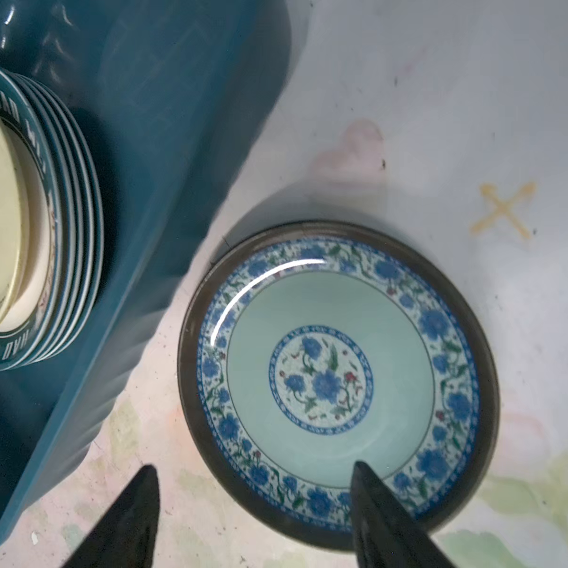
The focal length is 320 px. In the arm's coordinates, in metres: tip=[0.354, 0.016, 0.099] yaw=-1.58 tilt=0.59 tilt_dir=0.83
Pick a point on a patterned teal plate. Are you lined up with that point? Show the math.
Patterned teal plate: pixel (337, 361)
Spot straight below the gripper: (316, 385)
Gap right in the picture ≈ 0.011 m
Gap up in the picture ≈ 0.013 m
Picture right, in the arm's axes = (cos(yaw), sin(yaw)) = (cos(-1.58), sin(-1.58)) = (-0.009, -1.000)
Picture up, in the arm's axes = (-sin(yaw), cos(yaw)) = (1.000, -0.009)
Move = gap right * picture right + gap up * picture up = 0.011 * (-0.009, -1.000) + 0.013 * (1.000, -0.009) = (0.013, -0.011) m
Target = tip + move = (0.354, 0.016) + (0.013, -0.011) = (0.367, 0.005) m
Length of the move = sqrt(0.013^2 + (-0.011)^2) = 0.017 m
Lined up (within 0.02 m)? 0.017 < 0.02, so yes
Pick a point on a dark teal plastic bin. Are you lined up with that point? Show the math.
Dark teal plastic bin: pixel (166, 74)
Spot straight below the gripper: (316, 385)
Gap right in the picture ≈ -0.088 m
Gap up in the picture ≈ 0.164 m
Picture right, in the arm's axes = (cos(yaw), sin(yaw)) = (cos(-1.58), sin(-1.58)) = (-0.009, -1.000)
Picture up, in the arm's axes = (-sin(yaw), cos(yaw)) = (1.000, -0.009)
Move = gap right * picture right + gap up * picture up = -0.088 * (-0.009, -1.000) + 0.164 * (1.000, -0.009) = (0.165, 0.087) m
Target = tip + move = (0.354, 0.016) + (0.165, 0.087) = (0.519, 0.103) m
Length of the move = sqrt(0.165^2 + 0.087^2) = 0.187 m
Lined up (within 0.02 m)? 0.187 >= 0.02, so no
